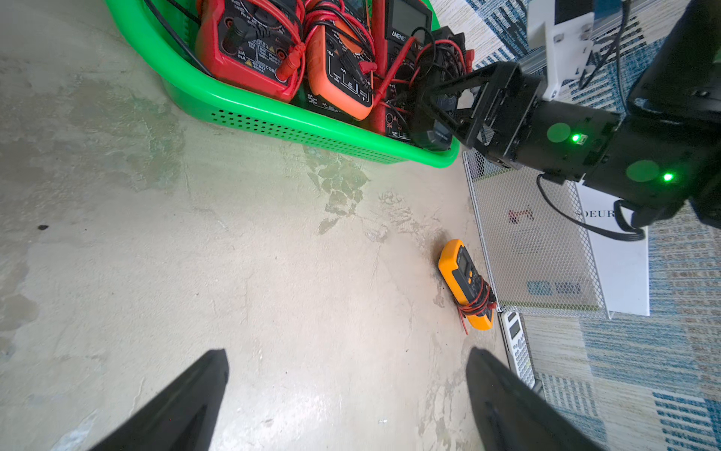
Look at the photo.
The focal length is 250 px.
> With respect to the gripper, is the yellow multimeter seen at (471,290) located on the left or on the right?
Looks like right.
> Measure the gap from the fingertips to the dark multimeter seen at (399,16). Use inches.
That's about 13.5 in.
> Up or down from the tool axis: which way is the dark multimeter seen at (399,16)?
You'd move up.
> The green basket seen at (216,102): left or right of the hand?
Hmm, left.
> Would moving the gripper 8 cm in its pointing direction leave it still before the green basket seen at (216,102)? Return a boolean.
True
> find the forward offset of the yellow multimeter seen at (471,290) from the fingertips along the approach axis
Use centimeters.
About 24.9 cm along the axis.
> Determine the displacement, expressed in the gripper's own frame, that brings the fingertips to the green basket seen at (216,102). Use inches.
Shift 3.3 in to the left, 3.1 in up and 4.4 in forward.
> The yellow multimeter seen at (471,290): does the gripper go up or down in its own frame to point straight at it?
Move the gripper down.
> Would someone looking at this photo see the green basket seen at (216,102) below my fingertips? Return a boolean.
False.
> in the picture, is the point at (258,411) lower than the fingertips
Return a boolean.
True.
